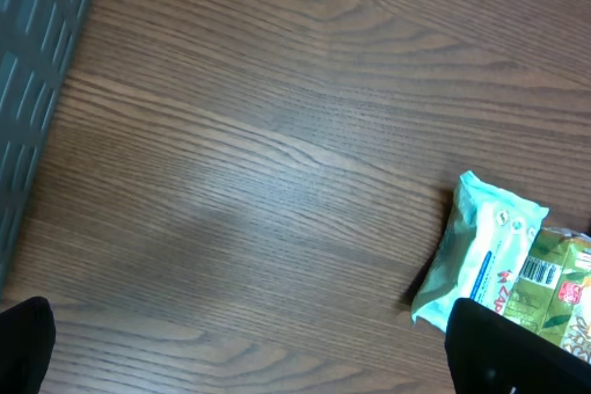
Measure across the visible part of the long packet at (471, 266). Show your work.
Real size ≈ 11.7 cm
Edges: (443, 330), (506, 190)
Size in pixels = sqrt((506 - 443)^2 + (330 - 190)^2) = 154 px
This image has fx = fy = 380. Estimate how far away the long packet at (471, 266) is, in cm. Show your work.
Distance = focal length * real size / size in pixels = 380 * 11.7 / 154 = 28.9 cm
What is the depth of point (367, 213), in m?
0.303
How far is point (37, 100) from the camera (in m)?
0.209
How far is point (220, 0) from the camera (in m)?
0.289
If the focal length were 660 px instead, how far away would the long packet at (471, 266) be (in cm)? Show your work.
Distance = focal length * real size / size in pixels = 660 * 11.7 / 154 = 50.1 cm
